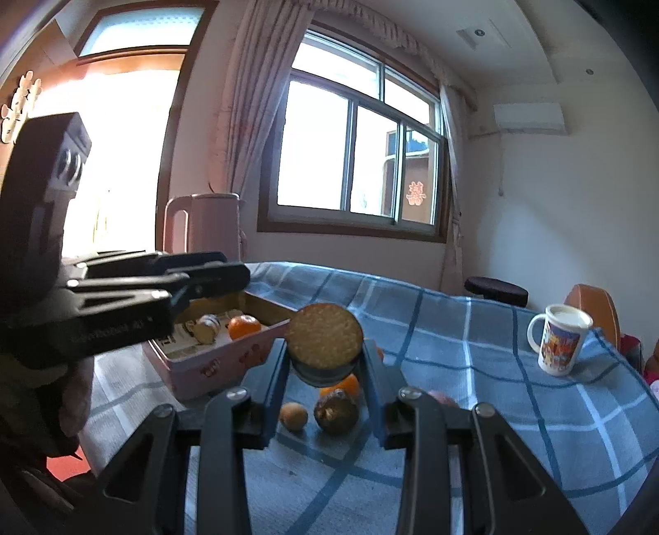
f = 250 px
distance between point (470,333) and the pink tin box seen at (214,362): 41 centimetres
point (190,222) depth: 51 centimetres
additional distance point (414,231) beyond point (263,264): 137 centimetres
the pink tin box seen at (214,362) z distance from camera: 23 centimetres
